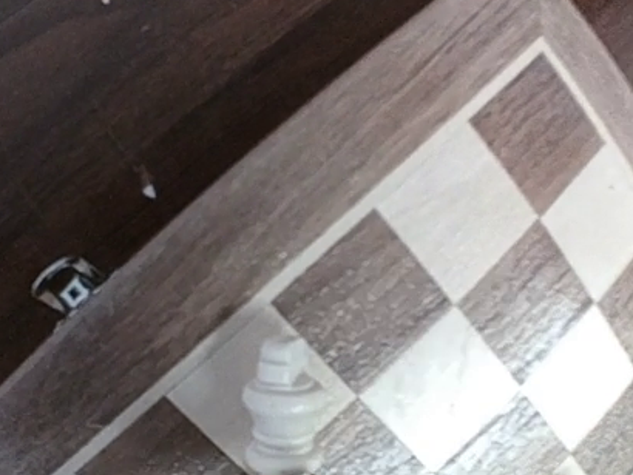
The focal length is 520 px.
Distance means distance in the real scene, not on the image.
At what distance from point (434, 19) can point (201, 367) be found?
0.311ft

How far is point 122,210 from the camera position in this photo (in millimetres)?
125

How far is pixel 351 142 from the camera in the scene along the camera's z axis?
11.1cm

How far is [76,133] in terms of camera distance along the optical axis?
122mm

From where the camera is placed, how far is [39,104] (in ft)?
0.393

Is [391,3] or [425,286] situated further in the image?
[391,3]

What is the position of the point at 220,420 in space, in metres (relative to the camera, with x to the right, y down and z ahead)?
(-0.021, 0.040, 0.108)

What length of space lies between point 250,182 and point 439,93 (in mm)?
48

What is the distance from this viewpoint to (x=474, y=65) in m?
0.116

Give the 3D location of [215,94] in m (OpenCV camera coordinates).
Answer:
(-0.026, -0.037, 0.129)

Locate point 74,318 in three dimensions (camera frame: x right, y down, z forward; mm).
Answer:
(-51, 17, 102)

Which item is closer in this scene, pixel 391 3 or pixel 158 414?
pixel 158 414

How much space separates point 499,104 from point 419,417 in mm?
77

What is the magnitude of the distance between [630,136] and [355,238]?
85 millimetres

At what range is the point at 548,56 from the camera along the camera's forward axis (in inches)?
4.70

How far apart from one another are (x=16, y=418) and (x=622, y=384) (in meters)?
0.158

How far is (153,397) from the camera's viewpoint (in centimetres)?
10.5

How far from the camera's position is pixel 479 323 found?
118 mm

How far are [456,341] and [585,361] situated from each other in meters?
0.041

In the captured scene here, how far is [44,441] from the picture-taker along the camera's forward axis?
0.330 ft
